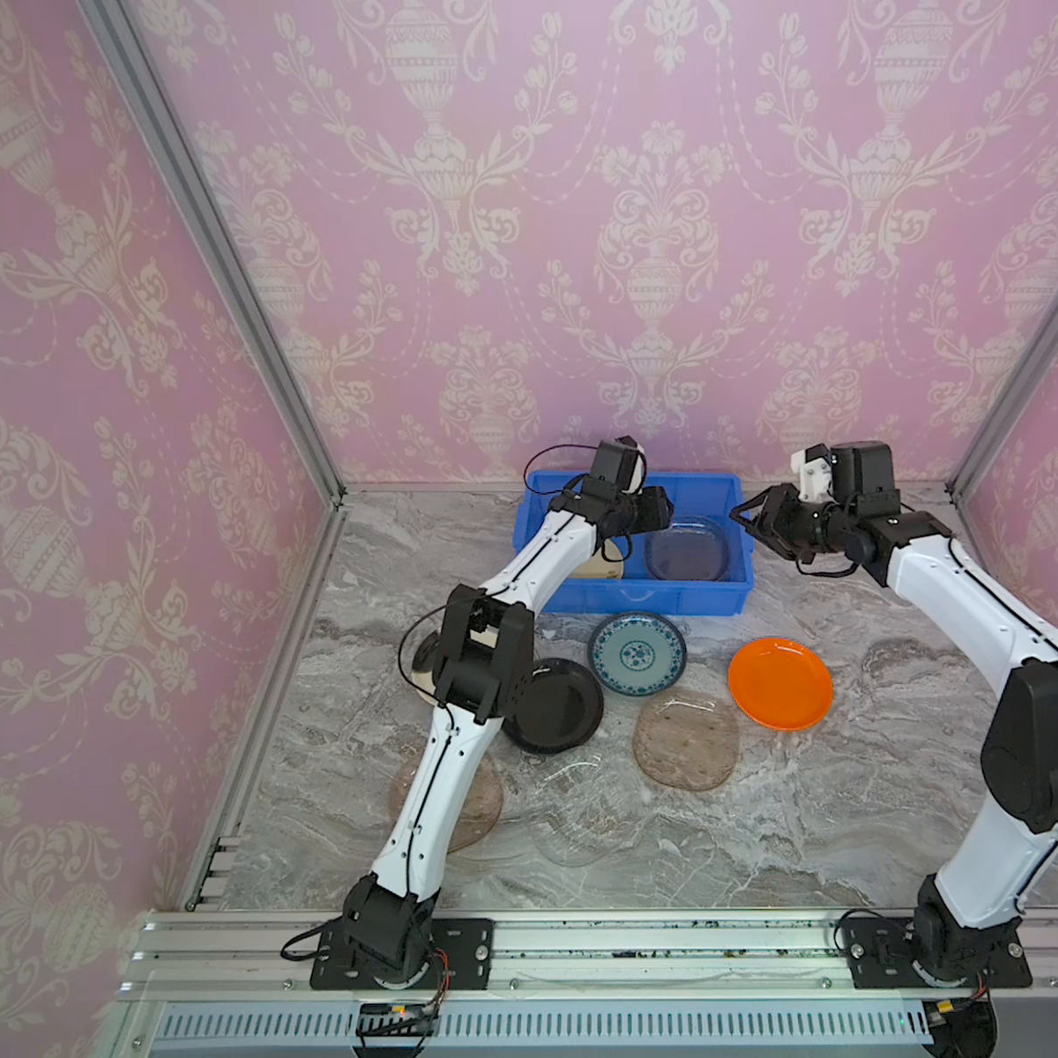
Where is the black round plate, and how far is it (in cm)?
(534, 713), 93.7 cm
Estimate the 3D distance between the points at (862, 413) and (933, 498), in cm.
23.1
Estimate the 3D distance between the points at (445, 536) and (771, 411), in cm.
61.5
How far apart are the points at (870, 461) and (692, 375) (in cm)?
45.1
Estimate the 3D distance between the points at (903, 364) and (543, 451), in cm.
60.5
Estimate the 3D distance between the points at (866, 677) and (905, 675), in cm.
6.1
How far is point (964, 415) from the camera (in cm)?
115.2
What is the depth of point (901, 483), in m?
1.271
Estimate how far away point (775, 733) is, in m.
0.928
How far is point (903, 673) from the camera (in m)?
0.991
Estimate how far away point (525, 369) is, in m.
1.073
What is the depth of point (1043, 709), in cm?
47.2
